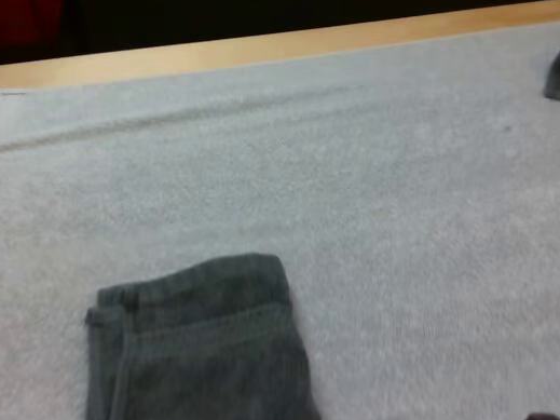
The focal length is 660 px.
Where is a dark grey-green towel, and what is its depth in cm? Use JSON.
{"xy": [197, 356], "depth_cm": 41.0}
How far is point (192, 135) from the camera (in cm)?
54.3
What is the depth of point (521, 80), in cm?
61.4
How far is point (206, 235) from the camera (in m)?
0.48
